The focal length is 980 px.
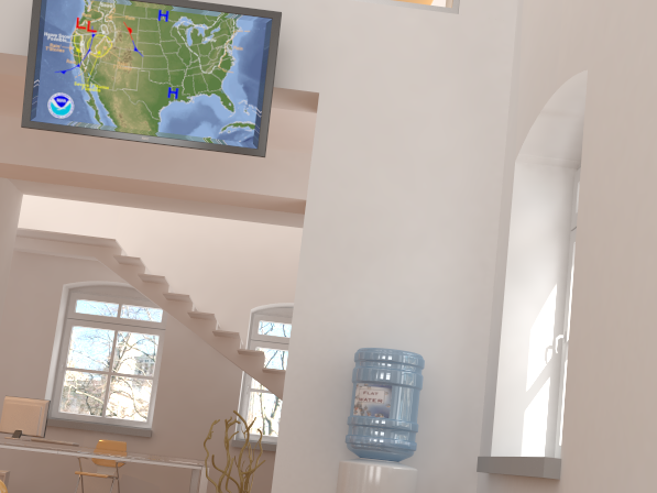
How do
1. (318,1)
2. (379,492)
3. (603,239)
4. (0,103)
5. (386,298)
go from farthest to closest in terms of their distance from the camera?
(0,103)
(318,1)
(386,298)
(379,492)
(603,239)

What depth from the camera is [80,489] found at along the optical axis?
11.4 meters

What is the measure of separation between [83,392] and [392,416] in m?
9.56

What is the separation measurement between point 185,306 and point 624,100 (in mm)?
8203

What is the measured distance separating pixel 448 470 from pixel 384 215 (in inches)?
58.4

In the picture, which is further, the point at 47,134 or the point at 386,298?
the point at 47,134

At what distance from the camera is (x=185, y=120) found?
5.58 metres

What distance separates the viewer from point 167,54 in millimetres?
5566

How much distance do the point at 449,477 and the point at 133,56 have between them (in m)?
2.94

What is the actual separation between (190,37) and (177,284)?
6666mm

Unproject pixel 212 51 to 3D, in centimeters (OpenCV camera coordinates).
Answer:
(-65, -110, 557)

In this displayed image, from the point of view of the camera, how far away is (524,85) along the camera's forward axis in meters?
5.42

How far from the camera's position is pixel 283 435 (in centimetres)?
533

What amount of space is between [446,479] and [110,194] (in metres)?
6.14

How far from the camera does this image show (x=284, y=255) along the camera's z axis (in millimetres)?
12073

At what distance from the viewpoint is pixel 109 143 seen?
322 inches

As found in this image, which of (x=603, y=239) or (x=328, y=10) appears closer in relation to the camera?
(x=603, y=239)

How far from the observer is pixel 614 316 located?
3359mm

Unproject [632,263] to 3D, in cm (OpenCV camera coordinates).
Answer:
(101, 6, 325)

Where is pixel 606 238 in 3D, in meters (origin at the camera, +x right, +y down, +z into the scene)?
(1.02, -0.03, 3.56)

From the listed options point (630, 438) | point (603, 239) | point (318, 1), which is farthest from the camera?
point (318, 1)

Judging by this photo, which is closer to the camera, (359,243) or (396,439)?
(396,439)

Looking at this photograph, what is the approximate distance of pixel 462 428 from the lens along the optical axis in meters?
5.39
